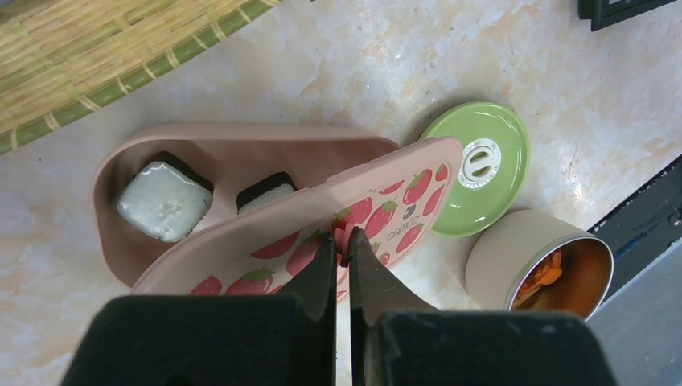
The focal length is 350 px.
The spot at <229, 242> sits 12.2 cm from the camera.
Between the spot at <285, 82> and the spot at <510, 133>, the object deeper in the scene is the spot at <510, 133>.
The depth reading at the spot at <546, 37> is 27.7 cm.
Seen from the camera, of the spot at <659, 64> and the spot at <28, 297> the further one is the spot at <659, 64>.
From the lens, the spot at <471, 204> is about 30.0 cm away.
